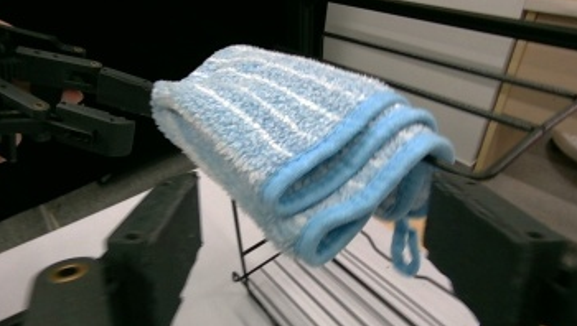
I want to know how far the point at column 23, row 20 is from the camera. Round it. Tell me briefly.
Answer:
Estimated at 102 centimeters.
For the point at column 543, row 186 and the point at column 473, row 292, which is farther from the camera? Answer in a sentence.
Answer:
My answer is the point at column 543, row 186.
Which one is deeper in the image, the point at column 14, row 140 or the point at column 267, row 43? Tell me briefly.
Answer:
Looks like the point at column 267, row 43.
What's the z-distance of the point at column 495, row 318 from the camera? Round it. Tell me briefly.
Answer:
Close to 7 centimeters.
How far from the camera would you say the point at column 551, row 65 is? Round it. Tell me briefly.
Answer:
About 116 centimeters.
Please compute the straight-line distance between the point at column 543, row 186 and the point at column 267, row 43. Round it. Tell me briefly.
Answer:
Around 130 centimeters, point to point.
